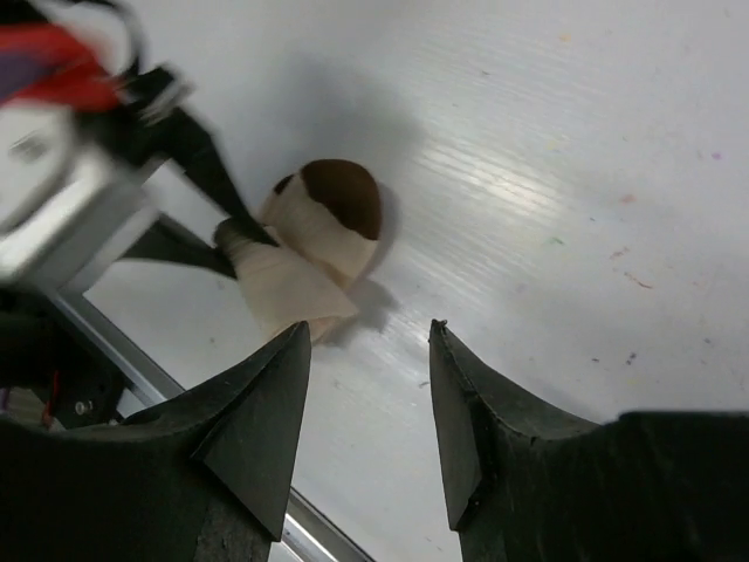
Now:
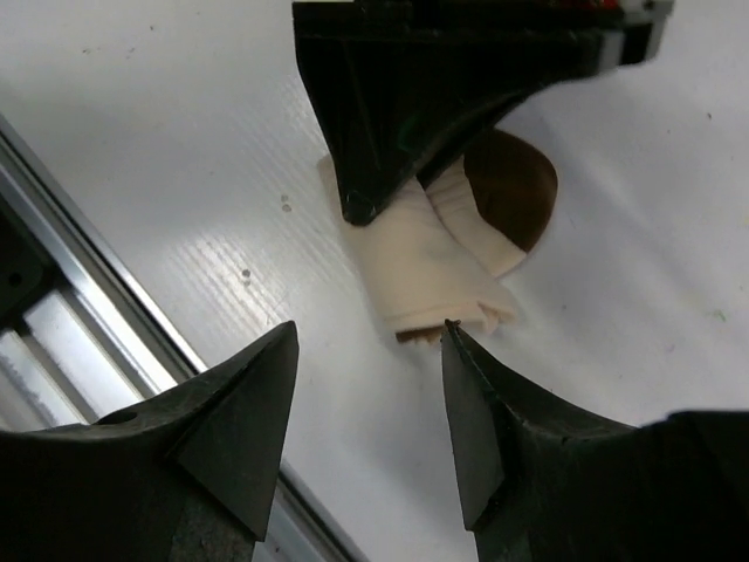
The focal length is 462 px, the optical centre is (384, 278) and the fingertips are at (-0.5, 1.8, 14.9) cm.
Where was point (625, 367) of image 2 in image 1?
[484, 318]
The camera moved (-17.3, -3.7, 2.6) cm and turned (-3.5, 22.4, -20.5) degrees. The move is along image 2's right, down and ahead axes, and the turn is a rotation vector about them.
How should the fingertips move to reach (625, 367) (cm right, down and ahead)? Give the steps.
Match in image 1: (484, 318)
Lens distortion: small
Corrected for the turn = (484, 318) rotated by (3.5, -22.4, 20.5) degrees = (289, 290)
Disparity in x = 289 − 625 = -336 px
Pixels from centre = 289 − 384 = -95 px
Depth = (focal length × move right − pixels from centre × move ahead) ÷ disparity = (462 × (-17.3) − (-95) × 2.6) ÷ (-336) = (-7992.6 − (-247)) ÷ (-336) = -7745.6 ÷ (-336) = 23.1 cm
Right of the camera = (x − centre x) × depth ÷ focal length = (625 − 384) × 23.1 ÷ 462 = 12.1 cm
Down from the camera = (y − centre y) × depth ÷ focal length = (367 − 278) × 23.1 ÷ 462 = 4.5 cm
Offset = (right, down, depth) − fingertips = (12.1, 4.5, 23.1) − (-0.5, 1.8, 14.9) = (12.6, 2.7, 8.2) cm
Would the fingertips close on that exact spot? no
